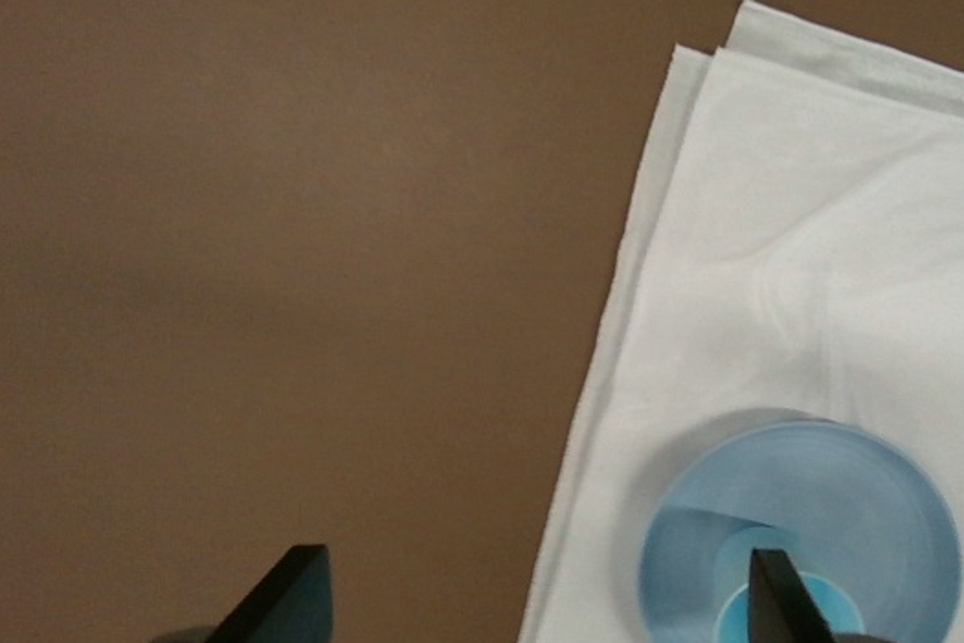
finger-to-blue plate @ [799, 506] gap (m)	0.32
